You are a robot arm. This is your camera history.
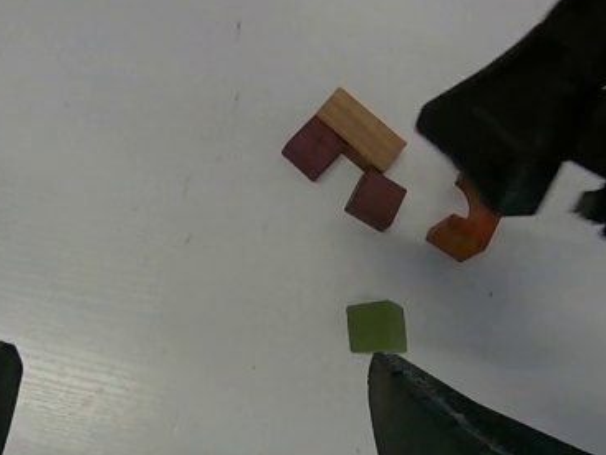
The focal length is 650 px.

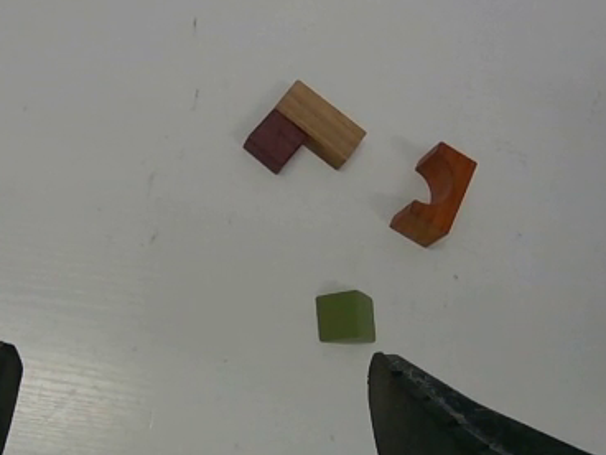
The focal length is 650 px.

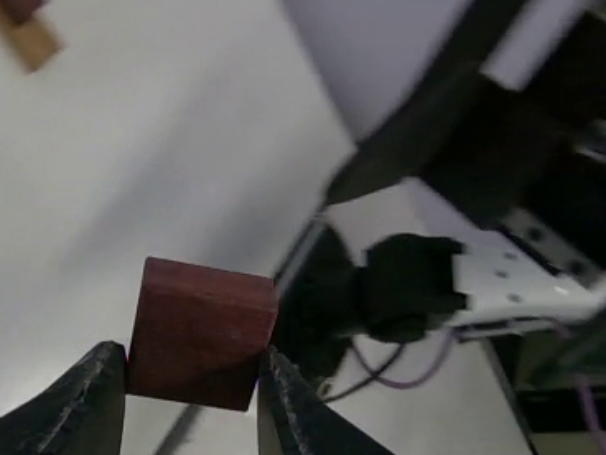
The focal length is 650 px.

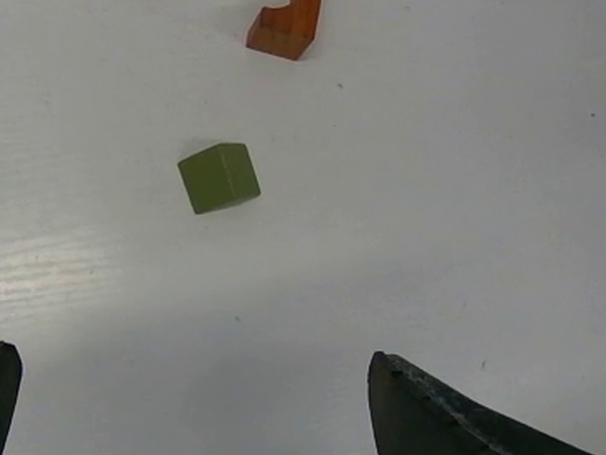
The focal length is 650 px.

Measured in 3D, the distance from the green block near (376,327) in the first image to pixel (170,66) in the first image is 213 mm.
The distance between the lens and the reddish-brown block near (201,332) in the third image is 140 mm.
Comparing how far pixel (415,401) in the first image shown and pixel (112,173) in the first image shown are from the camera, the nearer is pixel (415,401) in the first image shown.
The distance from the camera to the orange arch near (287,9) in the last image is 341 mm.
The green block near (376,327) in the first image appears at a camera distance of 401 mm.
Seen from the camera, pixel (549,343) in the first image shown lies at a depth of 450 mm.
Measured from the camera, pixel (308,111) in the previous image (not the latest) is 761 mm away.
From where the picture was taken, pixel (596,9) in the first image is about 217 mm away.
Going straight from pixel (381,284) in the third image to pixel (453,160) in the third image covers 279 mm.
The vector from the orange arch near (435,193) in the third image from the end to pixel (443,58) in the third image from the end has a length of 115 mm.
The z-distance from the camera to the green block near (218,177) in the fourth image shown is 331 mm.
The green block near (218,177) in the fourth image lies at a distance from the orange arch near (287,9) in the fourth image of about 92 mm.
